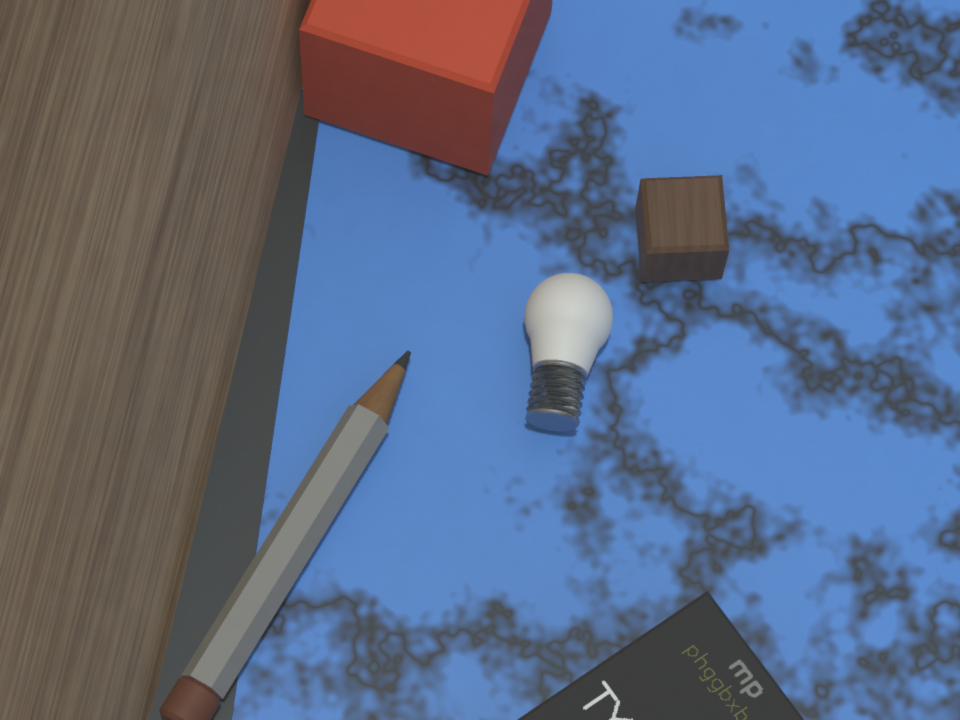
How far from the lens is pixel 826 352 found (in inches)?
26.20

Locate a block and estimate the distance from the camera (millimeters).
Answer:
(681, 228), 656 millimeters

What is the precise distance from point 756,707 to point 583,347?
3.53 inches

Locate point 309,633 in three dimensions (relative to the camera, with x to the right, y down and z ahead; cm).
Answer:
(-3.6, 5.8, 63.9)

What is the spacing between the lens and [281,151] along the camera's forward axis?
26.37 inches

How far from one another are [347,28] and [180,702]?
14.5 cm

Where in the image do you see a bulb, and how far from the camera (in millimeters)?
(564, 346), 647 millimeters

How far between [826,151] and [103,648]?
0.22m

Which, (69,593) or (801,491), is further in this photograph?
(801,491)

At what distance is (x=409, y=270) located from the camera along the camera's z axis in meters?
0.67

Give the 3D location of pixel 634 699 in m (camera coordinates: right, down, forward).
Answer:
(0.031, 0.068, 0.607)

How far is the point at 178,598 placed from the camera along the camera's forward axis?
2.099ft

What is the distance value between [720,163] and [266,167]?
0.10 meters

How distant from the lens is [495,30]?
25.26 inches

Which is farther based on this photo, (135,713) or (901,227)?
(901,227)

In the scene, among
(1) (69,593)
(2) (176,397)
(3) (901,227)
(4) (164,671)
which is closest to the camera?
(1) (69,593)

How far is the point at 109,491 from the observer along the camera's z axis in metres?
0.52

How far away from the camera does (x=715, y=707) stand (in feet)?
1.99

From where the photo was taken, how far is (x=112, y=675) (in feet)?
1.86
